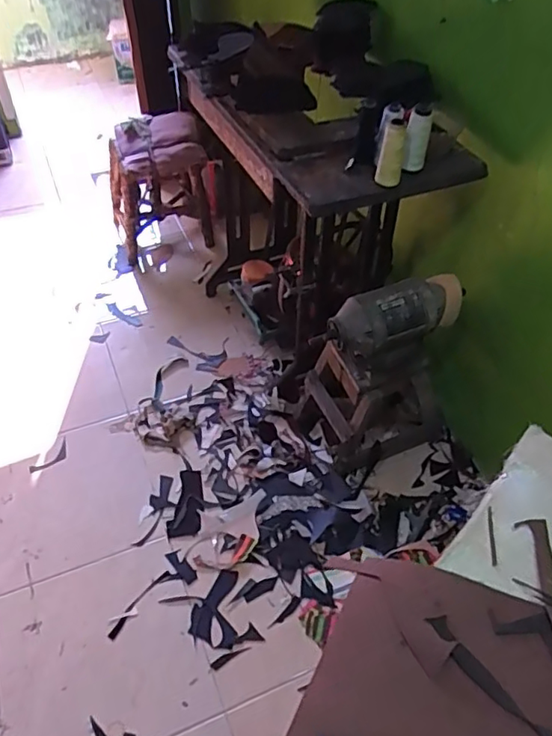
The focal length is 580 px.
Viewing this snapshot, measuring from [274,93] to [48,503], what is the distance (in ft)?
3.686

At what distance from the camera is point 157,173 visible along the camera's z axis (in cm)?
216.6

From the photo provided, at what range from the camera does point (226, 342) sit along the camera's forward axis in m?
1.903

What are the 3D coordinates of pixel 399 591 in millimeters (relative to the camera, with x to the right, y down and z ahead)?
(117, 212, 549)

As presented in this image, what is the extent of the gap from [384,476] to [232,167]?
1.231m

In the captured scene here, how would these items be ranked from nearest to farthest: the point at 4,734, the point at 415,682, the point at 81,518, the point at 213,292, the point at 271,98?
the point at 415,682
the point at 4,734
the point at 271,98
the point at 81,518
the point at 213,292

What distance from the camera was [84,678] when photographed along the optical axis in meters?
1.171

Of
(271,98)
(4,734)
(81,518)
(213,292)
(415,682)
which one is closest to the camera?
(415,682)

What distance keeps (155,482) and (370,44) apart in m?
1.250

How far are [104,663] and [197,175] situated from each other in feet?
5.452

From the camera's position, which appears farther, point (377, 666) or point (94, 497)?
point (94, 497)

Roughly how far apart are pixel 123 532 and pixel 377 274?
36.71 inches

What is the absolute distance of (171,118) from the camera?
2.097 m

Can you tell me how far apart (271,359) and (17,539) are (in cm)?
85.9

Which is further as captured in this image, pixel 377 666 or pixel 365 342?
pixel 365 342

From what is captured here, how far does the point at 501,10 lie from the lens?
112.5cm

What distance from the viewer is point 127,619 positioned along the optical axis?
4.121ft

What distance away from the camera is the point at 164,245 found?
2374mm

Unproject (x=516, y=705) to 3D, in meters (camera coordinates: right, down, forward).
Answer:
(0.200, 0.281, 0.481)

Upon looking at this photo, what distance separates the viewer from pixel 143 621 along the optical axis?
1251 millimetres

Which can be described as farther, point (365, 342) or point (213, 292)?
point (213, 292)

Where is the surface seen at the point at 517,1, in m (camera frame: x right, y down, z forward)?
(0.450, -0.683, 1.080)

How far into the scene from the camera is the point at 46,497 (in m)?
1.475
